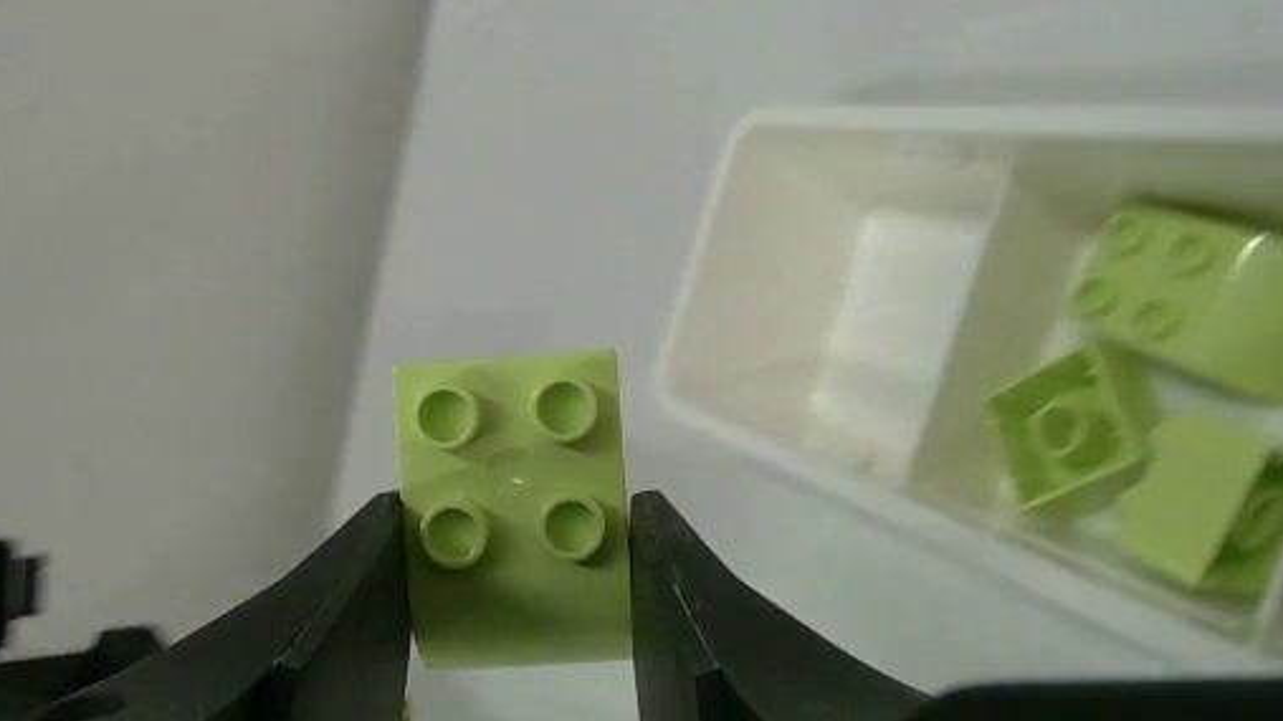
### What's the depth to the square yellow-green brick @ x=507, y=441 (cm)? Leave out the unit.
13.7

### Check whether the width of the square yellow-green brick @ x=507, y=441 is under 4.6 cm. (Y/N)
Y

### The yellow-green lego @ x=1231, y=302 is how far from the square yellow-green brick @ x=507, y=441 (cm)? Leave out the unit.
16.8

